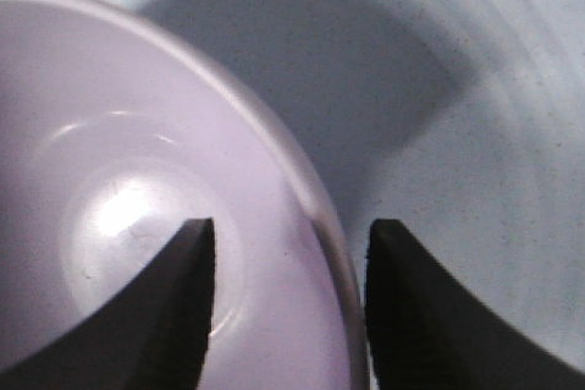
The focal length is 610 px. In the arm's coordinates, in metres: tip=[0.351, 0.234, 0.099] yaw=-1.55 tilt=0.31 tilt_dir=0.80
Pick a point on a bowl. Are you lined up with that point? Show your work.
Bowl: pixel (72, 131)
Going straight down, the gripper lands at: (305, 249)
Offset right in the picture ≈ -0.057 m
Offset up in the picture ≈ 0.021 m
Picture right, in the arm's axes = (cos(yaw), sin(yaw)) = (cos(-1.55), sin(-1.55)) = (0.021, -1.000)
Picture up, in the arm's axes = (-sin(yaw), cos(yaw)) = (1.000, 0.021)
Move = offset right * picture right + offset up * picture up = -0.057 * (0.021, -1.000) + 0.021 * (1.000, 0.021) = (0.020, 0.057) m
Goal = tip + move = (0.351, 0.234) + (0.020, 0.057) = (0.371, 0.291) m
Length of the move = sqrt(0.020^2 + 0.057^2) = 0.060 m
Lined up (within 0.02 m)? 0.060 >= 0.02, so no
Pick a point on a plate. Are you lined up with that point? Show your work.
Plate: pixel (463, 43)
Going straight down, the gripper lands at: (305, 249)
Offset right in the picture ≈ 0.031 m
Offset up in the picture ≈ 0.043 m
Picture right, in the arm's axes = (cos(yaw), sin(yaw)) = (cos(-1.55), sin(-1.55)) = (0.021, -1.000)
Picture up, in the arm's axes = (-sin(yaw), cos(yaw)) = (1.000, 0.021)
Move = offset right * picture right + offset up * picture up = 0.031 * (0.021, -1.000) + 0.043 * (1.000, 0.021) = (0.044, -0.030) m
Goal = tip + move = (0.351, 0.234) + (0.044, -0.030) = (0.395, 0.204) m
Length of the move = sqrt(0.044^2 + (-0.030)^2) = 0.053 m
Lined up (within 0.02 m)? 0.053 >= 0.02, so no
